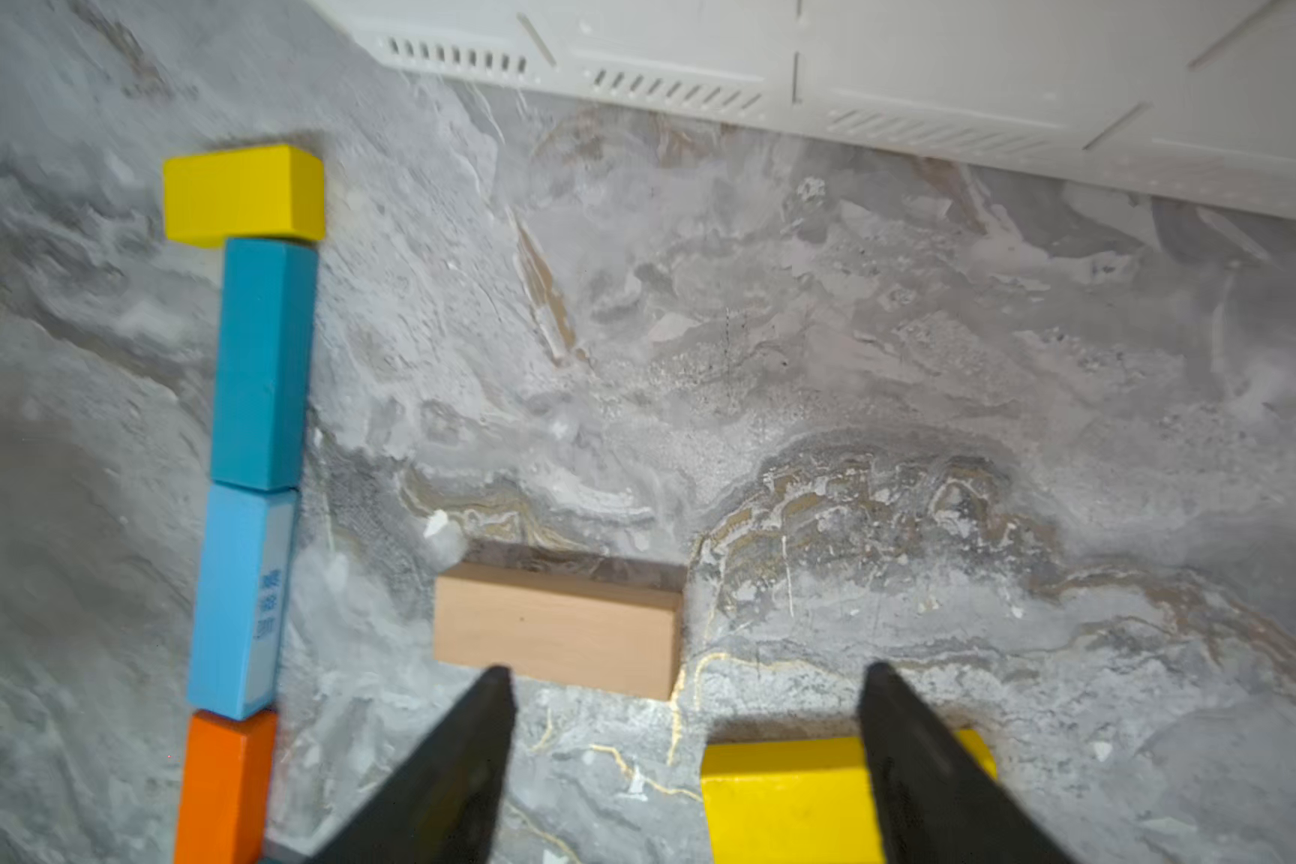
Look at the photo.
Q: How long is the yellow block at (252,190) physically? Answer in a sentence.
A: That's around 6.8 centimetres.
